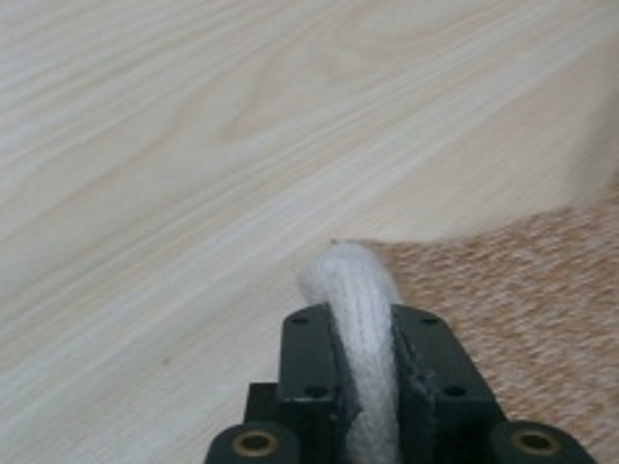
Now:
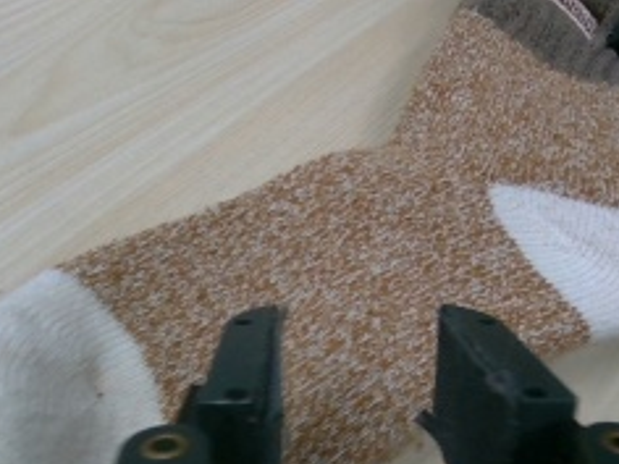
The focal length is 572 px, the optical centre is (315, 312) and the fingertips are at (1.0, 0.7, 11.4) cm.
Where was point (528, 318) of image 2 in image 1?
out of view
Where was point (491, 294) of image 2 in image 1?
out of view
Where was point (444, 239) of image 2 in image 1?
out of view
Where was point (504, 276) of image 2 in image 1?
out of view
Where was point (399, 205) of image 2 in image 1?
out of view
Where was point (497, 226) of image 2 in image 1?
out of view
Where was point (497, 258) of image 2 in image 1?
out of view
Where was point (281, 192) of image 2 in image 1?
[524, 240]
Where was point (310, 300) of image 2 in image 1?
[558, 357]
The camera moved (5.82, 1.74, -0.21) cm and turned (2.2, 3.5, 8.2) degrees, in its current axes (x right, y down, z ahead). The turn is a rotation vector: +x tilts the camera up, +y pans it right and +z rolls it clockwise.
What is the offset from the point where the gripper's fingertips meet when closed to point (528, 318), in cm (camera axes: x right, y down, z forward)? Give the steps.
In image 1: out of view, so can't triangulate
Estimated depth ≈ 17.7 cm
Right of the camera = (x − centre x) × depth ÷ focal length = (528 − 315) × 17.7 ÷ 572 = 6.6 cm
Down from the camera = (y − centre y) × depth ÷ focal length = (318 − 312) × 17.7 ÷ 572 = 0.2 cm
From the fingertips = (right, down, depth) − fingertips = (6.6, 0.2, 17.7) − (1.0, 0.7, 11.4) = (5.6, -0.5, 6.3) cm
If I closed now, would that point be between the fingertips? no
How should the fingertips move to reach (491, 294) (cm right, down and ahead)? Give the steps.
In image 1: out of view, so can't triangulate
Estimated depth ≈ 18.0 cm
Right of the camera = (x − centre x) × depth ÷ focal length = (491 − 315) × 18.0 ÷ 572 = 5.5 cm
Down from the camera = (y − centre y) × depth ÷ focal length = (294 − 312) × 18.0 ÷ 572 = -0.6 cm
From the fingertips = (right, down, depth) − fingertips = (5.5, -0.6, 18.0) − (1.0, 0.7, 11.4) = (4.5, -1.3, 6.6) cm
If I closed now, would that point be between the fingertips? no
